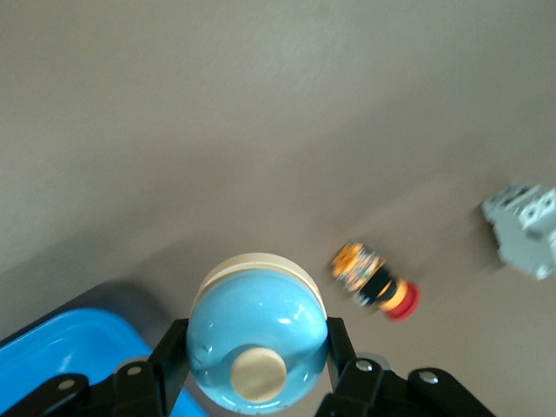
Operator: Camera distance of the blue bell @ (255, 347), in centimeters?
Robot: roughly 11.7 centimeters
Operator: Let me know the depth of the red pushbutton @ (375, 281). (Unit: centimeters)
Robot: roughly 28.4 centimeters
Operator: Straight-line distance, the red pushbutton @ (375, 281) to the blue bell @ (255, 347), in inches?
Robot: roughly 7.5 inches
